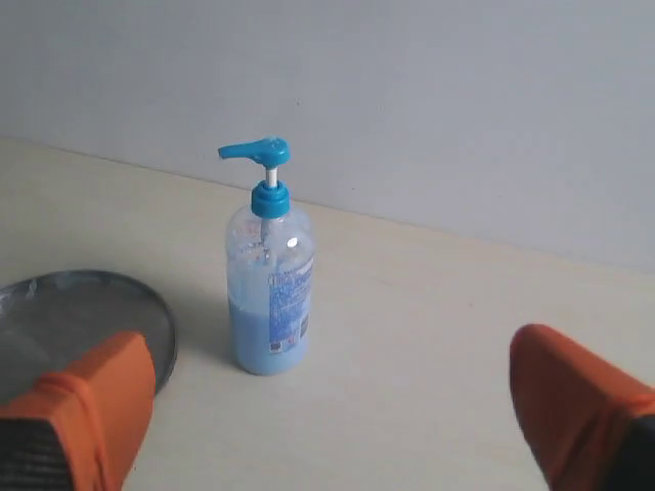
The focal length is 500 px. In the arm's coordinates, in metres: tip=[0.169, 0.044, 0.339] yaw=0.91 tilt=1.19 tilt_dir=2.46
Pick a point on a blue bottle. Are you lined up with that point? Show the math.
Blue bottle: pixel (269, 297)
Going straight down, the gripper lands: below the picture
Error right in the picture ~ -0.034 m
Error up in the picture ~ 0.242 m
Picture right, in the arm's axes = (cos(yaw), sin(yaw)) = (cos(0.91), sin(0.91)) = (0.614, 0.790)
Picture up, in the arm's axes = (-sin(yaw), cos(yaw)) = (-0.790, 0.614)
Move = error right * picture right + error up * picture up = -0.034 * (0.614, 0.790) + 0.242 * (-0.790, 0.614) = (-0.212, 0.122) m
Goal = tip + move = (0.169, 0.044) + (-0.212, 0.122) = (-0.043, 0.166) m
Length of the move = sqrt((-0.212)**2 + 0.122**2) = 0.245 m
Lined up (within 0.02 m)? 0.245 >= 0.02, so no
